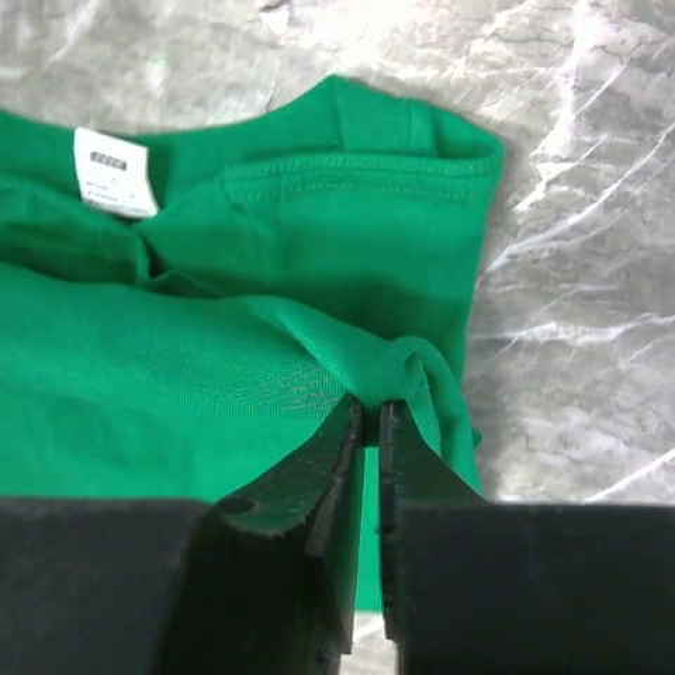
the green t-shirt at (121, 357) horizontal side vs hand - left
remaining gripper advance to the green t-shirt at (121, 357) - 2.0 cm
